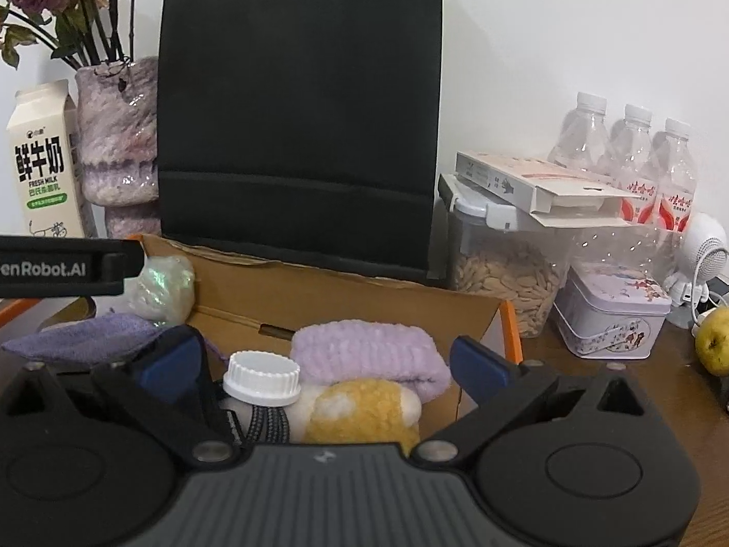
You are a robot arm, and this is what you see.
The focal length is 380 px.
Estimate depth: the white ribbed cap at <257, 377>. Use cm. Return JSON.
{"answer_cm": 17.7}
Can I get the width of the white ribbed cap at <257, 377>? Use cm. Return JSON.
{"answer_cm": 3.8}
